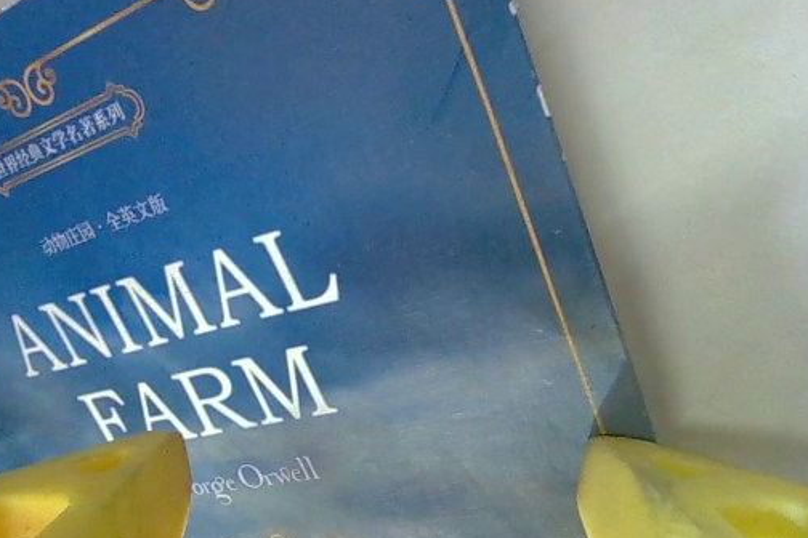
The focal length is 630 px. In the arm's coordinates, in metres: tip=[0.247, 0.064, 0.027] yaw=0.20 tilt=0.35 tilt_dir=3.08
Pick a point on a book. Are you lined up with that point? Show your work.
Book: pixel (236, 194)
Going straight down, the gripper lands at: (413, 424)
Gap right in the image ≈ -0.029 m
Gap up in the image ≈ 0.037 m
Image right, in the arm's axes = (cos(yaw), sin(yaw)) = (cos(0.20), sin(0.20)) = (0.980, 0.199)
Image up, in the arm's axes = (-sin(yaw), cos(yaw)) = (-0.199, 0.980)
Move = gap right × image right + gap up × image up = -0.029 × (0.980, 0.199) + 0.037 × (-0.199, 0.980) = (-0.036, 0.030) m
Target = tip + move = (0.247, 0.064) + (-0.036, 0.030) = (0.211, 0.094) m
Distance to move = √((-0.036)² + 0.030²) = 0.047 m
Lined up (within 0.02 m)? 0.047 ≥ 0.02, so no
